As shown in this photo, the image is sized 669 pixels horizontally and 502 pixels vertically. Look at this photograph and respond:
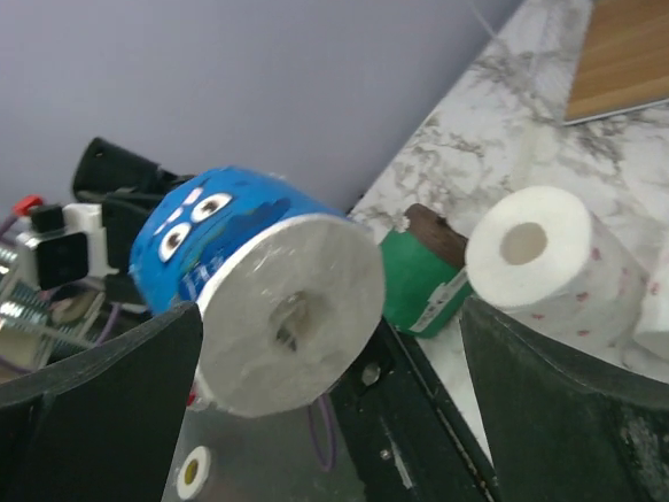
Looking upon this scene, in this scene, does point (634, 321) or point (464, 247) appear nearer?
point (634, 321)

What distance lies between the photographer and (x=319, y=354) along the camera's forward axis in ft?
0.780

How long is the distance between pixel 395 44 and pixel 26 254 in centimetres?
63.2

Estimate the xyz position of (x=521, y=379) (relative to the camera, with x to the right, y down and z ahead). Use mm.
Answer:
(39, 26, 91)

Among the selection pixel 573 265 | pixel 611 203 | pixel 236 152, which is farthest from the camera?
pixel 236 152

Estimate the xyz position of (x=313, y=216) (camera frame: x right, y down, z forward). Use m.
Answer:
(-0.009, -0.015, 0.202)

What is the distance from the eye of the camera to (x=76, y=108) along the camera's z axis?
67.0 centimetres

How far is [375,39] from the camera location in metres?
0.730

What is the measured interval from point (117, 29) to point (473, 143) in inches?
20.80

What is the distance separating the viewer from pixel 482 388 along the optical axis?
11.9 cm

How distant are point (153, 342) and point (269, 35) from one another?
2.229ft

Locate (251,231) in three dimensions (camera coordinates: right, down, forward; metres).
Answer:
(-0.036, -0.009, 0.199)

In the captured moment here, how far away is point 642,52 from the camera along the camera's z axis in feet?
1.539

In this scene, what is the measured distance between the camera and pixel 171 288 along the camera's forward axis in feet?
0.700

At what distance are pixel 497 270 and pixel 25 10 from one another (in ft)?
2.216

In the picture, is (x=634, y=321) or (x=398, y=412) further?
(x=398, y=412)

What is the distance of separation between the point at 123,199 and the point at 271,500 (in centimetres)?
48.3

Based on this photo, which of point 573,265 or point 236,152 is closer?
point 573,265

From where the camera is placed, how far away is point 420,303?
478mm

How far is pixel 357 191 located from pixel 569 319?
564 millimetres

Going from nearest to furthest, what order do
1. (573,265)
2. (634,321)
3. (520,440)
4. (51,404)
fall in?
(51,404), (520,440), (573,265), (634,321)

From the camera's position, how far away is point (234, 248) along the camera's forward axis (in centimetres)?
19.5

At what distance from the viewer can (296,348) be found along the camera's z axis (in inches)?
8.98
